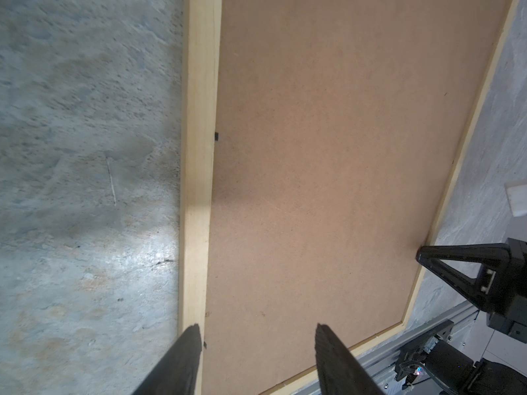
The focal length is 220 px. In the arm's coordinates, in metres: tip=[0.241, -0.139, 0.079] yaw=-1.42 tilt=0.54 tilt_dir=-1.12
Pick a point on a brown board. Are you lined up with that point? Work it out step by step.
Brown board: pixel (349, 83)
Where the gripper would land: (207, 261)
Gap right in the picture ≈ 0.115 m
Gap up in the picture ≈ 0.110 m
Picture right, in the arm's axes = (cos(yaw), sin(yaw)) = (cos(-1.42), sin(-1.42)) = (0.150, -0.989)
Picture up, in the arm's axes = (-sin(yaw), cos(yaw)) = (0.989, 0.150)
Move = gap right * picture right + gap up * picture up = 0.115 * (0.150, -0.989) + 0.110 * (0.989, 0.150) = (0.126, -0.097) m
New position = tip + move = (0.241, -0.139) + (0.126, -0.097) = (0.367, -0.236) m
Length of the move = sqrt(0.126^2 + (-0.097)^2) = 0.159 m
Lined up (within 0.02 m)? 0.159 >= 0.02, so no
